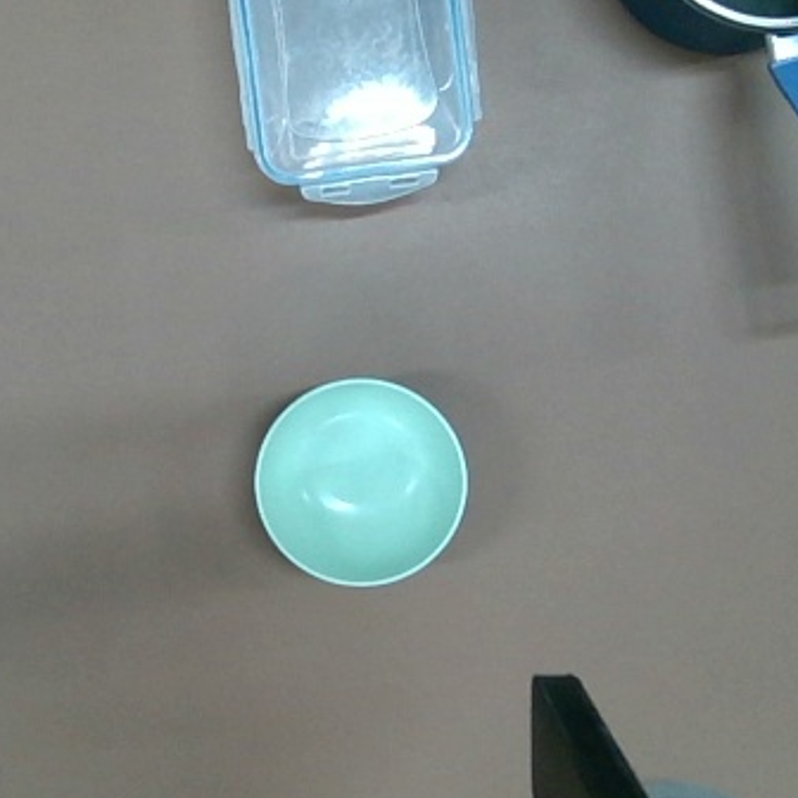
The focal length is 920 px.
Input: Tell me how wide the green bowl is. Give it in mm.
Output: That'd be about 137 mm.
